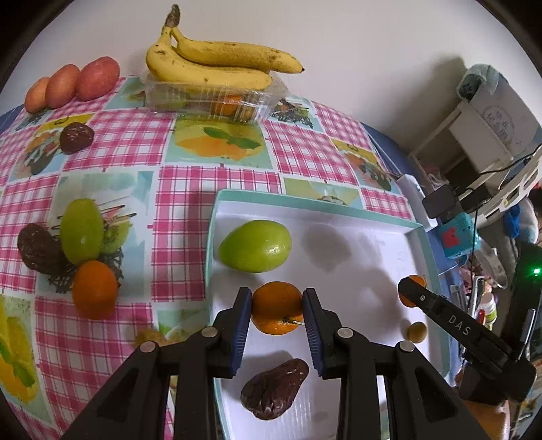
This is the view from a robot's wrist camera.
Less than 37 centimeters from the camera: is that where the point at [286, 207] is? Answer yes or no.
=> yes
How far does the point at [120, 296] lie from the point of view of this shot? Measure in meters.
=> Somewhere near 0.116 meters.
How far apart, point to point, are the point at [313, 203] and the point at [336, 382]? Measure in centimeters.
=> Roughly 16.4 centimeters in a straight line.
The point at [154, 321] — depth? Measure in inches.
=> It's roughly 4.7 inches from the lens.
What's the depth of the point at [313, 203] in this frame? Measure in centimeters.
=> 18.4 centimeters or so.
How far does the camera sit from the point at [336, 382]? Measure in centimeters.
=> Maybe 14.4 centimeters.
